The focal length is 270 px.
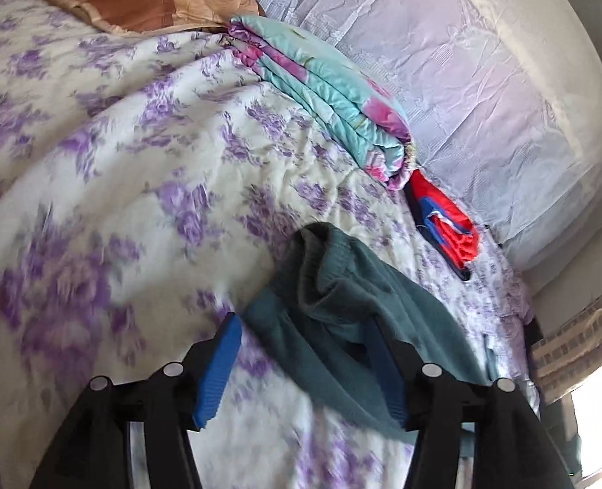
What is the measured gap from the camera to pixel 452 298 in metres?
0.453

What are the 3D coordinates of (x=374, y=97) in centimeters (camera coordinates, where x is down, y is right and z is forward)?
(-25.6, 12.7, 39.9)

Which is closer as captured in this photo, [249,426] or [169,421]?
[169,421]

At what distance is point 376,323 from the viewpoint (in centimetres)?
10.5

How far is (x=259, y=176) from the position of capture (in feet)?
0.705

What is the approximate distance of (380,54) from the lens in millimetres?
619

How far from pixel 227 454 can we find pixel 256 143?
0.811 feet

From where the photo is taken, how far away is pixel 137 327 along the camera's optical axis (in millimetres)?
87

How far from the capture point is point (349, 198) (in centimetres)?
32.2

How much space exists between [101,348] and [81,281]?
0.088ft

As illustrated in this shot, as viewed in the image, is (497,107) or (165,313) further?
(497,107)

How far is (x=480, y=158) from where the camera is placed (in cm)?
71.4

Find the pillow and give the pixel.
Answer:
[140, 3]

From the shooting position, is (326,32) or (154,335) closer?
(154,335)

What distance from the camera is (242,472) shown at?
0.254ft

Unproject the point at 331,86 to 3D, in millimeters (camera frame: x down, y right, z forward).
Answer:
(-271, 52, 397)

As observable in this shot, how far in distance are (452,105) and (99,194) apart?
90.2cm

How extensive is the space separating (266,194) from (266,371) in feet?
0.443
